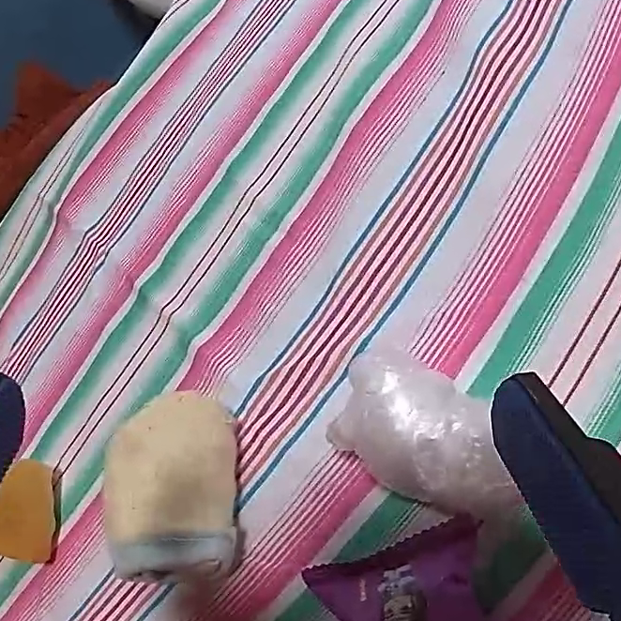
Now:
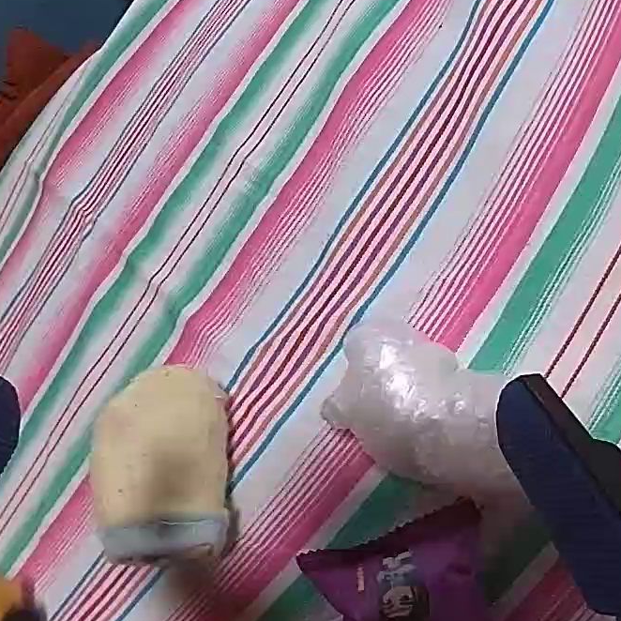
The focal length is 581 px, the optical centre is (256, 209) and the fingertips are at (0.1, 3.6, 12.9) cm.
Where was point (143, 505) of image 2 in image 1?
[153, 522]
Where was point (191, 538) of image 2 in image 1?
[200, 554]
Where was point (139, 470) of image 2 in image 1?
[150, 489]
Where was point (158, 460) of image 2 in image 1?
[168, 479]
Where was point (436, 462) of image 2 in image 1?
[435, 478]
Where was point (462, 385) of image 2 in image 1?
[459, 407]
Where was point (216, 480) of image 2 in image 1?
[224, 501]
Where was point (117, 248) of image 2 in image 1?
[130, 279]
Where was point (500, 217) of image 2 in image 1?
[496, 254]
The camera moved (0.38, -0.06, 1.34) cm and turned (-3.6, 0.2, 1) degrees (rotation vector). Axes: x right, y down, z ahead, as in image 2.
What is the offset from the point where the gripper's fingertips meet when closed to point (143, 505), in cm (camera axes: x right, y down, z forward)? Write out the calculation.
Same point in image 1: (153, 522)
Lens distortion: too large to triangulate
Depth ~ 18.3 cm
Right of the camera ~ -4.0 cm
Down from the camera ~ 10.4 cm
From the fingertips = (right, down, depth) - fingertips = (-4.0, 10.4, 18.3) - (0.1, 3.6, 12.9) = (-4.1, 6.8, 5.4) cm
Is that point where the fingertips would close? no
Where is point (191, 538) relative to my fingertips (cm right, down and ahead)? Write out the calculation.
Same point in image 1: (200, 554)
Lens distortion: too large to triangulate
Depth ~ 17.4 cm
Right of the camera ~ -2.2 cm
Down from the camera ~ 11.2 cm
From the fingertips = (right, down, depth) - fingertips = (-2.2, 11.2, 17.4) - (0.1, 3.6, 12.9) = (-2.3, 7.6, 4.5) cm
Is that point where the fingertips would close? no
